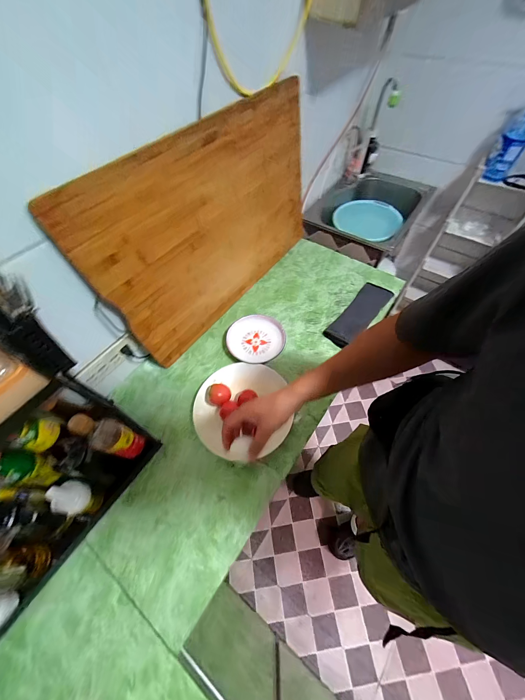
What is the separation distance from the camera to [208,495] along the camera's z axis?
617mm

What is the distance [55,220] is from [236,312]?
0.54 meters

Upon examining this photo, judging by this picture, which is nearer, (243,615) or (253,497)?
(253,497)

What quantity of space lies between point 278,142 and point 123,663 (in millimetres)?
1290

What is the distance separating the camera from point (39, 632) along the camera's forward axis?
1.673 ft

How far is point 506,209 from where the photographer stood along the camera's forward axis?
1.14 metres

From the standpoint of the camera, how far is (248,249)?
86.5 centimetres

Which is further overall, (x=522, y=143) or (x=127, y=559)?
(x=522, y=143)

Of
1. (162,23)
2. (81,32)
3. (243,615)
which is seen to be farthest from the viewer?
(243,615)

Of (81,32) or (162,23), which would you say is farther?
(81,32)

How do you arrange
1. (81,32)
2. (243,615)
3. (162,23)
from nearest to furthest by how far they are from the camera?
(162,23) → (81,32) → (243,615)

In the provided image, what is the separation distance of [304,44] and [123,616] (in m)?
1.55

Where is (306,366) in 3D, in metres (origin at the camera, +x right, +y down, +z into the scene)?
(0.137, 0.051, 0.788)

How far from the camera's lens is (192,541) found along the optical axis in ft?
1.88

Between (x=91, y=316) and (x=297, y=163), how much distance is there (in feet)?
2.72

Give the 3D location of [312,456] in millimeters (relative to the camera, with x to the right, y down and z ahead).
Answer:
(273, 576, 1384)

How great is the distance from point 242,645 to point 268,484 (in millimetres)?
553

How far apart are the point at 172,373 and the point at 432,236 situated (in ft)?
5.28

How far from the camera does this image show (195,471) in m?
0.64

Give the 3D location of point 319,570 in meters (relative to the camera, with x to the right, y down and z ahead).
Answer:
(0.253, 0.978, 1.131)

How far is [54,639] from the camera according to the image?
50.4cm

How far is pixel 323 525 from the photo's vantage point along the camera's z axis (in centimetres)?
120.6

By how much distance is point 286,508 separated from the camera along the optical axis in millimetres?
1247
